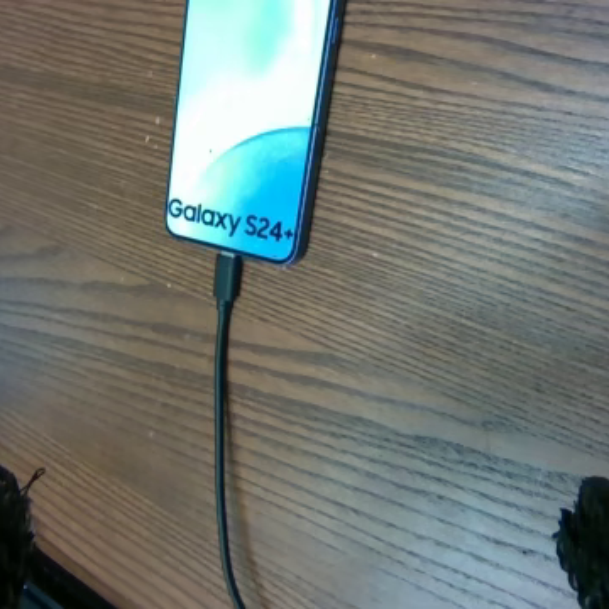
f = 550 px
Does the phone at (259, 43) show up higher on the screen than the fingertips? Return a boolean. True
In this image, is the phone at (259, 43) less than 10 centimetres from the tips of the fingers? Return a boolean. False
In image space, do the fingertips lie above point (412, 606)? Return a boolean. True
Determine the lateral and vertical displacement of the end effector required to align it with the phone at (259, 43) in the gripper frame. 2.2 centimetres left, 7.5 centimetres up
